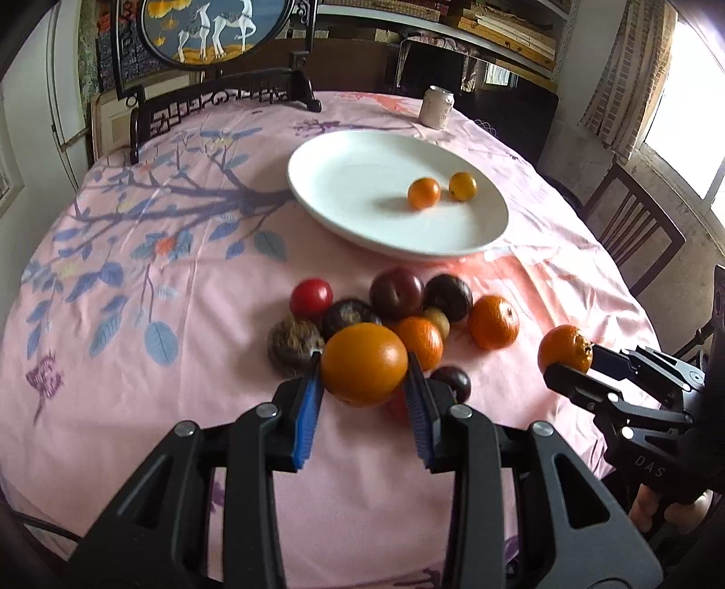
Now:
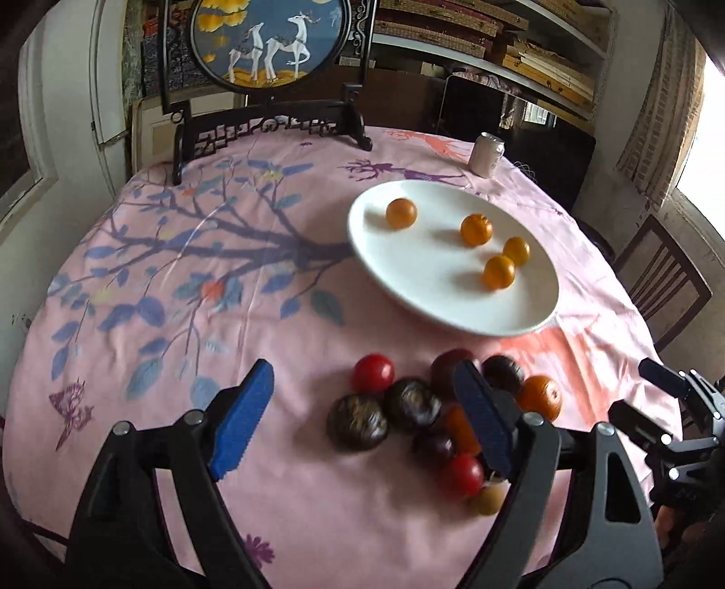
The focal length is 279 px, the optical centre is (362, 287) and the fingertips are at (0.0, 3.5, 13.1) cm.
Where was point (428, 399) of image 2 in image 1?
[366, 318]
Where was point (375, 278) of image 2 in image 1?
[314, 214]
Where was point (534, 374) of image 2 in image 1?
[486, 295]
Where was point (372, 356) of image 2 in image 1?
[310, 281]
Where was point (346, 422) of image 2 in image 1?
[283, 341]
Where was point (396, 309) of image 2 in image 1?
[336, 240]
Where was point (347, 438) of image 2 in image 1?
[286, 360]
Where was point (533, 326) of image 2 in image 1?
[481, 246]
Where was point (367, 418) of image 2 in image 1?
[303, 337]
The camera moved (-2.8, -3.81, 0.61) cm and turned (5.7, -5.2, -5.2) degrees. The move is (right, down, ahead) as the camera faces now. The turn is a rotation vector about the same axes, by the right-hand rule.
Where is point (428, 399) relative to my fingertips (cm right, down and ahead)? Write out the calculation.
Match in image 1: (366, 318)
Lens distortion: too large to triangulate
Estimated depth ≈ 17.9 cm
Right of the camera ≈ 4.6 cm
Down from the camera ≈ 7.8 cm
From the fingertips = (right, down, depth) - fingertips = (4.6, 7.8, 17.9) - (0.0, 3.5, 13.1) = (4.6, 4.3, 4.8) cm
Between the fingers? no
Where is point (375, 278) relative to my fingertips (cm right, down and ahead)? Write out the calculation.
Match in image 1: (314, 214)
Lens distortion: too large to triangulate
Estimated depth ≈ 22.9 cm
Right of the camera = (x - centre x) * depth / focal length = (375 - 362) * 22.9 / 279 = 1.1 cm
Down from the camera = (y - centre y) * depth / focal length = (278 - 287) * 22.9 / 279 = -0.7 cm
From the fingertips = (right, down, depth) - fingertips = (1.1, -0.7, 22.9) - (0.0, 3.5, 13.1) = (1.1, -4.2, 9.8) cm
Between the fingers? no
